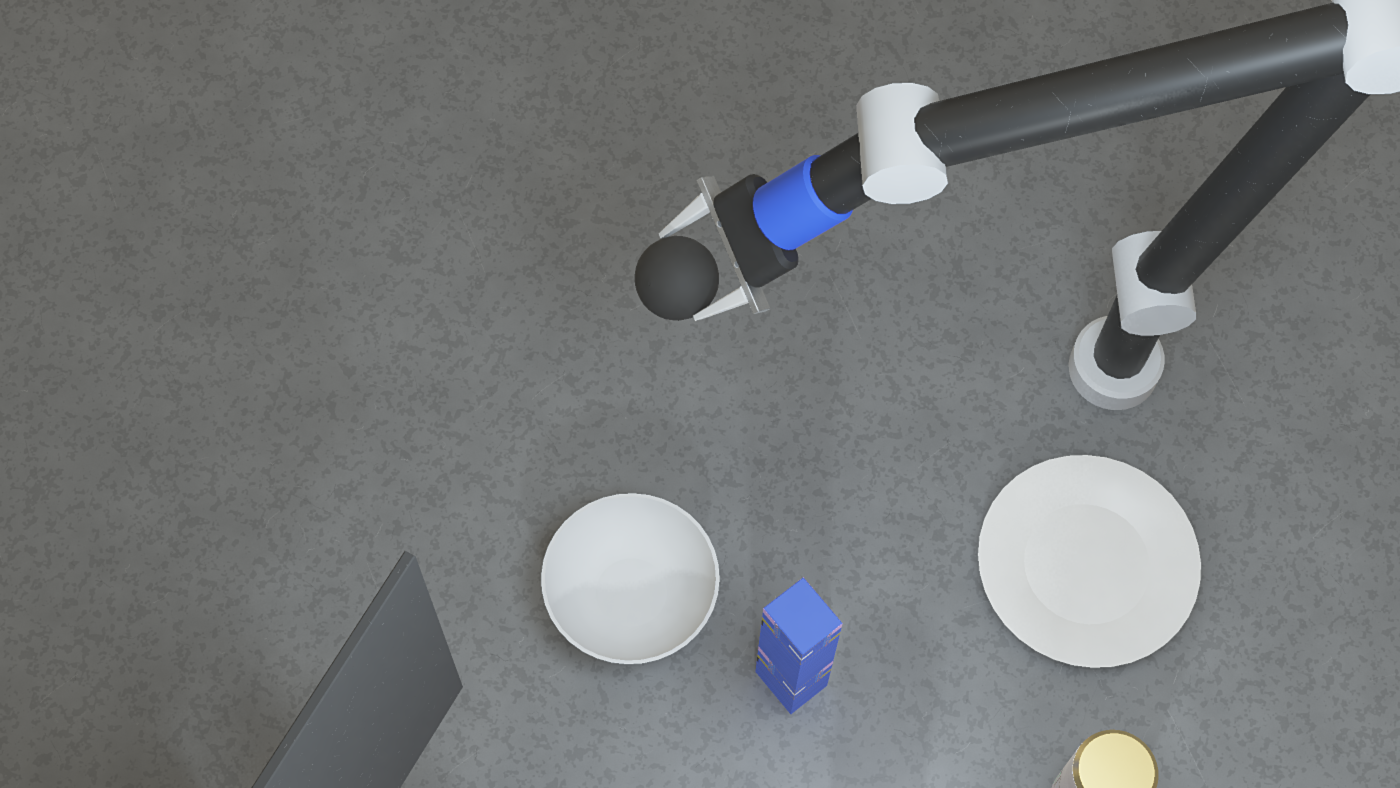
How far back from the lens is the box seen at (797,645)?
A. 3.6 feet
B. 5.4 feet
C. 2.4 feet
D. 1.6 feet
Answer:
B
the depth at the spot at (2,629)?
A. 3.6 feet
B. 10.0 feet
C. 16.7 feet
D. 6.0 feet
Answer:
D
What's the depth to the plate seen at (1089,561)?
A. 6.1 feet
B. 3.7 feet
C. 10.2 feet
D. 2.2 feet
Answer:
A
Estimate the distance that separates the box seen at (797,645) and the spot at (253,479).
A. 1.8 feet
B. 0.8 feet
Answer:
A
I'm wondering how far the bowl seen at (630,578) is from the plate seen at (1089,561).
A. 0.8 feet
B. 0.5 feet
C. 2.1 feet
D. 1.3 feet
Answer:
D
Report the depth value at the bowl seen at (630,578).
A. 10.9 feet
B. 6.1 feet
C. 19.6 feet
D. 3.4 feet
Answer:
B
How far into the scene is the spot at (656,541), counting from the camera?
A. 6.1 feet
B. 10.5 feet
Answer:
A
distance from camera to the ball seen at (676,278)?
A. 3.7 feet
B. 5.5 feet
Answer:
B
